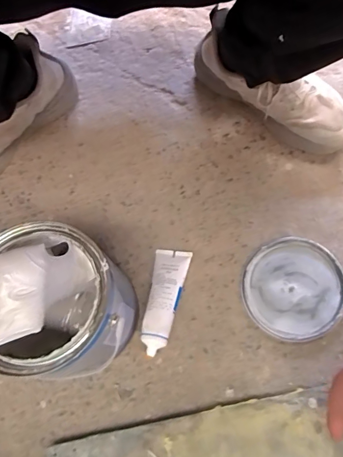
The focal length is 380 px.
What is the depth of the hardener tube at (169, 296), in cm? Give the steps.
Edge pixels: (174, 250), (153, 356)
Physical size ≈ 14.9 cm
Size in pixels = √((174 − 153)² + (356 − 250)²) = 108 px
Depth = focal length × physical size / size in pixels = 380 × 14.9 / 108 = 52.4 cm
